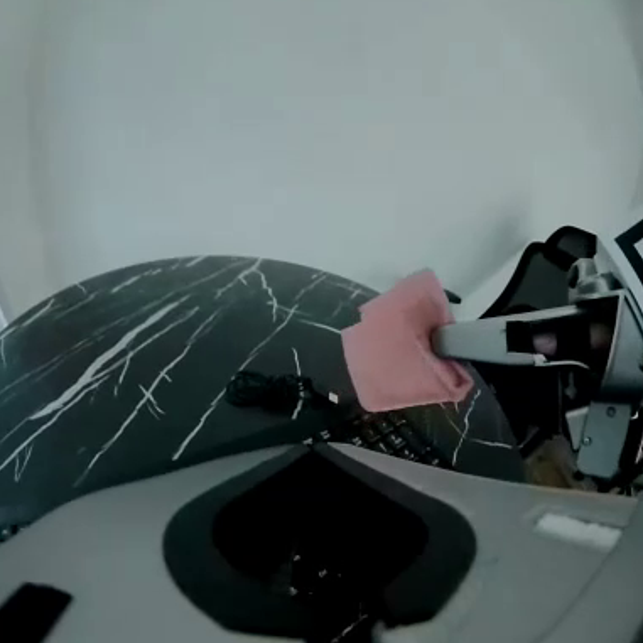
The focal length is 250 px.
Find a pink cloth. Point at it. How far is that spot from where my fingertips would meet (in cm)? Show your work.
Where the fingertips would meet: at (330, 430), depth ≈ 11.0 cm
Pink cloth: at (394, 367), depth ≈ 20.4 cm
Ahead = object depth − fingertip depth = 20.4 − 11.0 = 9.4 cm
Right of the fingertips ≈ 6.0 cm
Down from the fingertips ≈ -0.8 cm
Distance = √(ahead² + right² + down²) = √(9.4² + 6.0² + (-0.8)²) = 11.2 cm
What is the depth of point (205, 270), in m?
0.537
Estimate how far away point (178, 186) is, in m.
0.736
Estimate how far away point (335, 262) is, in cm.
92.3
